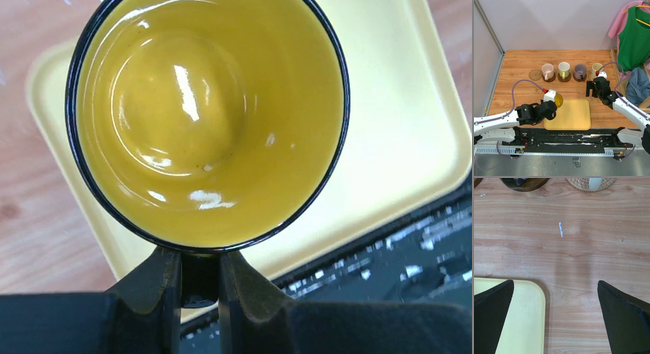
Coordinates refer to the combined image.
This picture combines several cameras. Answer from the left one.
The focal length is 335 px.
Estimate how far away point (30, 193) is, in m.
0.251
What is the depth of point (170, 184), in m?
0.130
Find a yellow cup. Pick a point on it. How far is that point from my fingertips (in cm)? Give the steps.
Where the fingertips would meet: pixel (201, 241), depth ≈ 14.9 cm
Yellow cup: pixel (208, 120), depth ≈ 13.4 cm
Forward = object depth - fingertip depth = 13.4 - 14.9 = -1.5 cm
Right of the fingertips ≈ 0.3 cm
Down from the fingertips ≈ -5.0 cm
Total distance = √(forward² + right² + down²) = √((-1.5)² + 0.3² + (-5.0)²) = 5.2 cm
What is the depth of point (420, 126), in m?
0.275
